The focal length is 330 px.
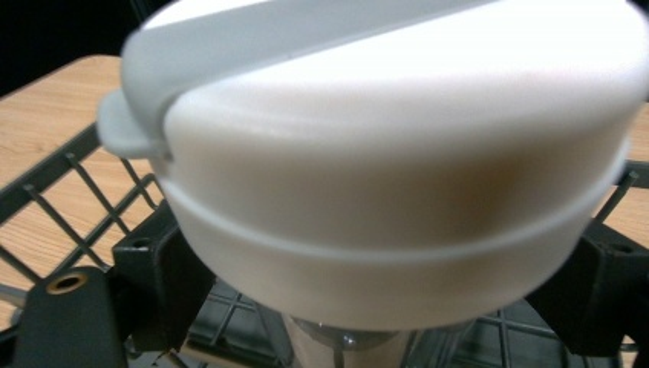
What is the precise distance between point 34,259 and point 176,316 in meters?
0.226

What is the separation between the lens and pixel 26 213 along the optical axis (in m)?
0.254

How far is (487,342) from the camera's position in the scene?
0.154m

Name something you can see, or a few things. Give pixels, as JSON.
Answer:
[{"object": "lid", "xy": [398, 154]}]

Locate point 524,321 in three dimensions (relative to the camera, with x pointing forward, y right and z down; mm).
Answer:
(158, 96, 66)

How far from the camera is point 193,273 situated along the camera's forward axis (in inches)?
2.92

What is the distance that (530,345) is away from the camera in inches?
5.91

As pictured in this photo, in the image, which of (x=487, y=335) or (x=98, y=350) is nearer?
(x=98, y=350)

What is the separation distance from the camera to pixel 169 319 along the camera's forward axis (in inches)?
2.64

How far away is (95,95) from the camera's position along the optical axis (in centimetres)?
39.5

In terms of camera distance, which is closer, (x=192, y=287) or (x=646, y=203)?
(x=192, y=287)

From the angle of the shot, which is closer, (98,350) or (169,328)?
(98,350)

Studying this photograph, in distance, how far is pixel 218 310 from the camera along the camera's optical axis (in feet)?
0.563

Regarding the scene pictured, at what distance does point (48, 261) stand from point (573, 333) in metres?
0.282

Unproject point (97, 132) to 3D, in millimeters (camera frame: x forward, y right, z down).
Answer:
(147, -101, -23)

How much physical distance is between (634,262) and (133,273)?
0.304ft

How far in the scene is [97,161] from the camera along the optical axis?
0.298 metres

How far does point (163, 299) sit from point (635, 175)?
143 mm
